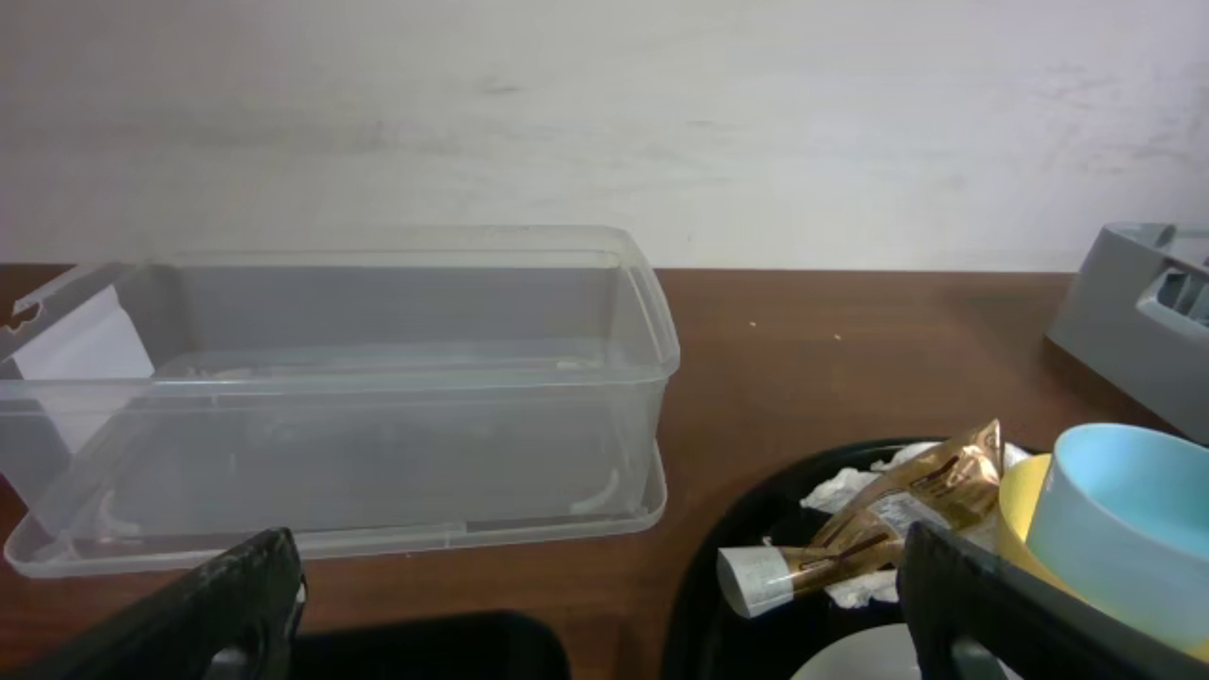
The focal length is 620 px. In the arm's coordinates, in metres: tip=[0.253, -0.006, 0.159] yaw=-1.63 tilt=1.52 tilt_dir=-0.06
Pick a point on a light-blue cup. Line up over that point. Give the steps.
Light-blue cup: pixel (1119, 531)
Where the gripper would land: below the image
Gap right in the image ≈ 0.192 m
Gap up in the image ≈ 0.095 m
Image right, in the arm's axes = (cos(yaw), sin(yaw)) = (cos(-1.63), sin(-1.63)) = (-0.059, -0.998)
Image up, in the arm's axes = (-sin(yaw), cos(yaw)) = (0.998, -0.059)
Move = gap right * image right + gap up * image up = 0.192 * (-0.059, -0.998) + 0.095 * (0.998, -0.059) = (0.083, -0.197) m
Goal = tip + move = (0.253, -0.006) + (0.083, -0.197) = (0.336, -0.203) m
Length of the move = sqrt(0.083^2 + (-0.197)^2) = 0.214 m
Lined up to begin with (within 0.02 m)? 0.214 >= 0.02, so no
